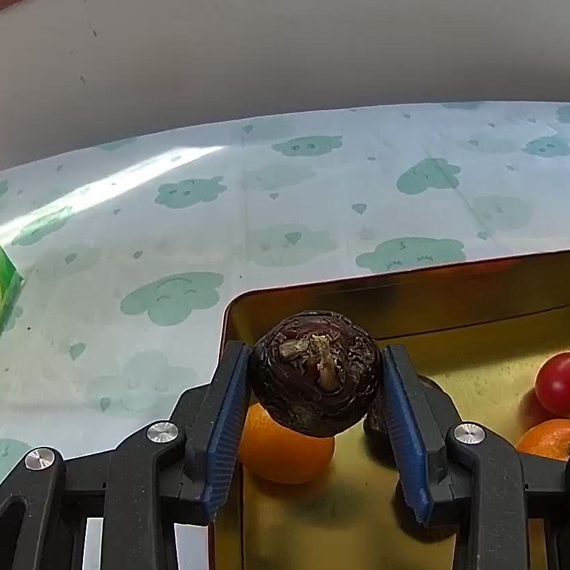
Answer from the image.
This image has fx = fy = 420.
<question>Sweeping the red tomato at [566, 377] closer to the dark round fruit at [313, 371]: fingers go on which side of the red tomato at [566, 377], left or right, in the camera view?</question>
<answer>right</answer>
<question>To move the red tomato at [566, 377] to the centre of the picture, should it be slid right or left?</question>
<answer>left</answer>
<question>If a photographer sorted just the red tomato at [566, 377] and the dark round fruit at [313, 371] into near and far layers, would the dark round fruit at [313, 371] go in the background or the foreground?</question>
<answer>the foreground</answer>
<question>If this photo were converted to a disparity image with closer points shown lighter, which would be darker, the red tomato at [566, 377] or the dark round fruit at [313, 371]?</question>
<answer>the red tomato</answer>
